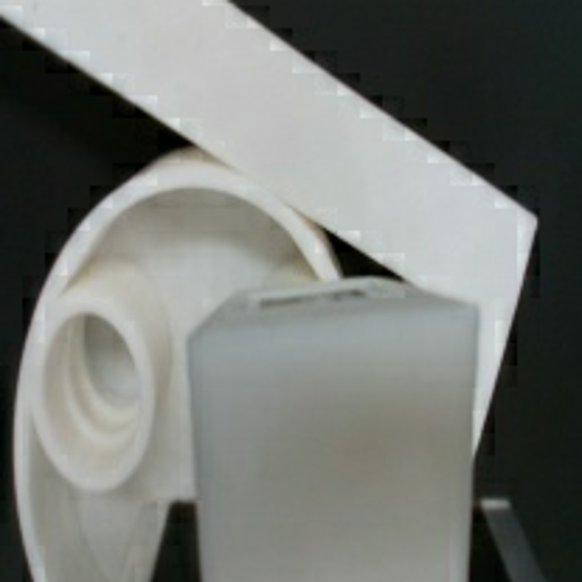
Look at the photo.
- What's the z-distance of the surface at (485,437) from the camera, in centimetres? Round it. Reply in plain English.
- In camera coordinates, the surface at (485,437) has a depth of 16 centimetres.
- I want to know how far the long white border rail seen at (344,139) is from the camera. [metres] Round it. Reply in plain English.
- The estimated depth of the long white border rail seen at (344,139) from the camera is 0.11 metres.
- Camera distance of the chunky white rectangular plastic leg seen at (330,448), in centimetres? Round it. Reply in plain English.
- The chunky white rectangular plastic leg seen at (330,448) appears at a camera distance of 6 centimetres.
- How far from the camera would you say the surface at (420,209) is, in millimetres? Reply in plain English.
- Measured from the camera, the surface at (420,209) is 115 millimetres away.
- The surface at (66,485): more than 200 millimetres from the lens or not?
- No.
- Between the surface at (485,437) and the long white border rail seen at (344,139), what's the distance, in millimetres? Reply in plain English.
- A string stretched from the surface at (485,437) to the long white border rail seen at (344,139) would measure 89 millimetres.
